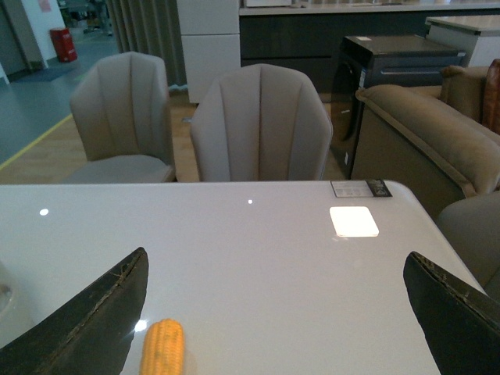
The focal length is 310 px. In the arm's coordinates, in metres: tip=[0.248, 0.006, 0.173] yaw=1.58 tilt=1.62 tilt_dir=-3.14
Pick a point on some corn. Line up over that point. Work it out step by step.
Corn: pixel (164, 341)
Going straight down, the gripper lands: below the picture
Offset right in the picture ≈ -0.116 m
Offset up in the picture ≈ 0.162 m
Picture right, in the arm's axes = (cos(yaw), sin(yaw)) = (cos(1.58), sin(1.58)) = (-0.009, 1.000)
Picture up, in the arm's axes = (-sin(yaw), cos(yaw)) = (-1.000, -0.009)
Move = offset right × picture right + offset up × picture up = -0.116 × (-0.009, 1.000) + 0.162 × (-1.000, -0.009) = (-0.161, -0.117) m
New position = tip + move = (0.248, 0.006) + (-0.161, -0.117) = (0.087, -0.111) m
Length of the move = √((-0.161)² + (-0.117)²) = 0.199 m
Lined up before moving (within 0.02 m)? 0.199 ≥ 0.02, so no
